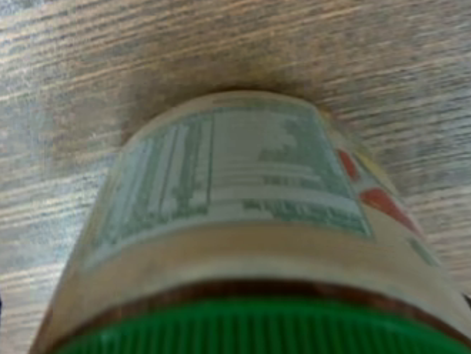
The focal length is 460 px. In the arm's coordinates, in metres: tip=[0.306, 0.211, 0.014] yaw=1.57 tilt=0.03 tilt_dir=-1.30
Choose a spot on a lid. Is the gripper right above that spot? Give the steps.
Lid: pixel (223, 344)
Spot straight below the gripper: (211, 226)
Gap right in the picture: about 0.003 m
Gap up in the picture: about 0.031 m (as if seen from straight overhead; perspective puts the point's pixel below the landing spot)
Picture right, in the arm's axes = (cos(yaw), sin(yaw)) = (cos(1.57), sin(1.57)) = (0.001, 1.000)
Picture up, in the arm's axes = (-sin(yaw), cos(yaw)) = (-1.000, 0.001)
Move = gap right * picture right + gap up * picture up = 0.003 * (0.001, 1.000) + 0.031 * (-1.000, 0.001) = (-0.031, 0.003) m
New position = tip + move = (0.306, 0.211) + (-0.031, 0.003) = (0.275, 0.214) m
Length of the move = sqrt((-0.031)^2 + 0.003^2) = 0.031 m
Lined up (within 0.02 m)? 0.031 >= 0.02, so no
